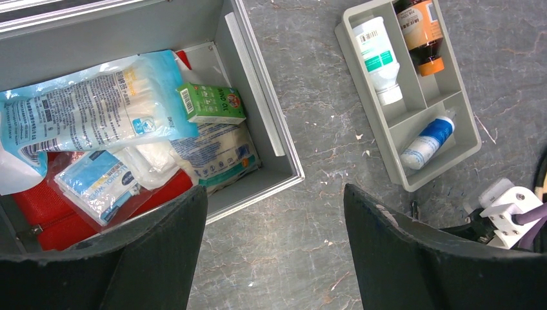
(1) My fingers vs the shallow grey divided tray seen at (433, 93): how far apart, left to right?
[1] left 22.9 centimeters
[2] right 22.9 centimeters
Solution: 2
(2) teleop check: sideways distance from claw to the small green box seen at (211, 103)?
[1] left 5.9 centimeters
[2] right 5.9 centimeters
Solution: 1
(3) Robot self-check: advance 52 centimeters in gripper direction; still short of the shallow grey divided tray seen at (433, 93)?
[1] No
[2] Yes
Solution: 1
